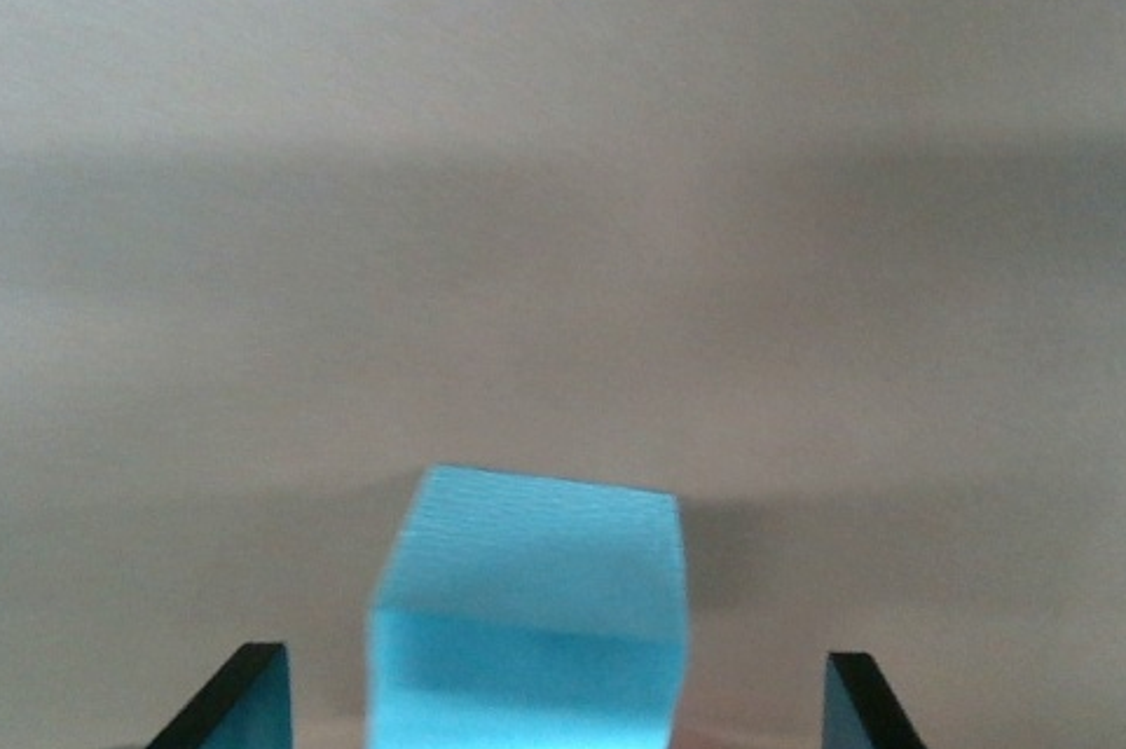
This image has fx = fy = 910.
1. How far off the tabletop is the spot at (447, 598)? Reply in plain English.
It's 53 mm up.
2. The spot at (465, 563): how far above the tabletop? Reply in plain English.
Its height is 40 mm.
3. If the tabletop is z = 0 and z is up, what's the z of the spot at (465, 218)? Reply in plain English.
Its height is 0 mm.
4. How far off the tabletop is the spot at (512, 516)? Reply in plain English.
It's 19 mm up.
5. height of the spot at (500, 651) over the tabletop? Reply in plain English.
It's 60 mm up.
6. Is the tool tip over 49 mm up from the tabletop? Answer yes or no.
Yes
